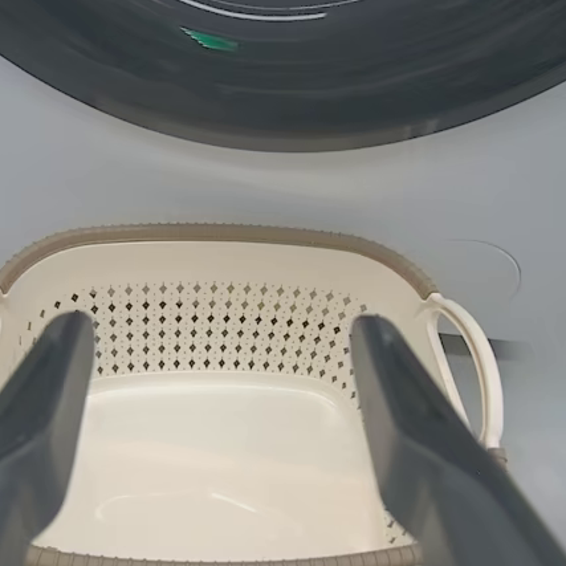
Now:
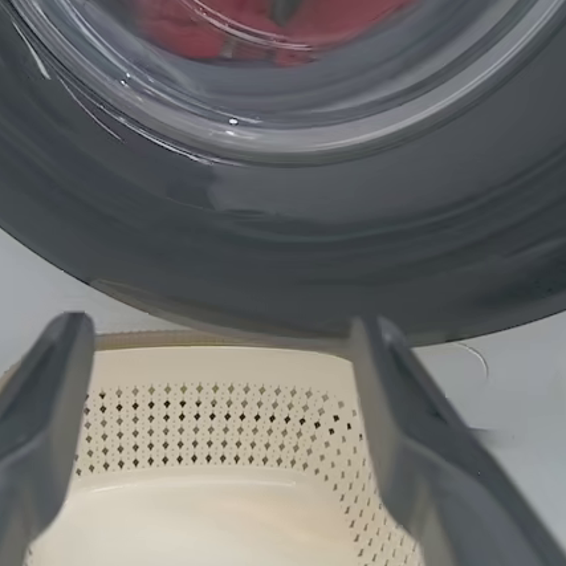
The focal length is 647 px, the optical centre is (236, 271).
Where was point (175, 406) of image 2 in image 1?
[188, 306]
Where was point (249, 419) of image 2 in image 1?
[266, 322]
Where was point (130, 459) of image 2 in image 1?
[140, 361]
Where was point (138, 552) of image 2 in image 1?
[147, 453]
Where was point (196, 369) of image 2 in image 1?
[207, 266]
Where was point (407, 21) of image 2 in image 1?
out of view
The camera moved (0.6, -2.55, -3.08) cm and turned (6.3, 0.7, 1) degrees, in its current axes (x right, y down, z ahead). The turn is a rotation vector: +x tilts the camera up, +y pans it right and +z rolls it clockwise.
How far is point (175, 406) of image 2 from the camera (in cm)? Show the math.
Same point in image 1: (188, 306)
Lens distortion: small
Corrected for the turn = (188, 306) rotated by (-6.3, -0.7, -1) degrees = (181, 379)
Disparity in y = 379 - 406 = -27 px
Pixels from centre = 379 - 271 = 108 px
Depth = (focal length · move down - pixels from centre · move ahead) / disparity = (647 · (-2.55) - 108 · (-3.08)) / (-27) = (-1649.85 - (-332.64)) / (-27) = -1317.21 / (-27) = 48.8 cm
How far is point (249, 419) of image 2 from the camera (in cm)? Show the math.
Same point in image 1: (266, 322)
Lens distortion: small
Corrected for the turn = (266, 322) rotated by (-6.3, -0.7, -1) degrees = (260, 394)
Disparity in y = 394 - 419 = -25 px
Pixels from centre = 394 - 271 = 123 px
Depth = (focal length · move down - pixels from centre · move ahead) / disparity = (647 · (-2.55) - 123 · (-3.08)) / (-25) = (-1649.85 - (-378.84)) / (-25) = -1271.01 / (-25) = 50.8 cm
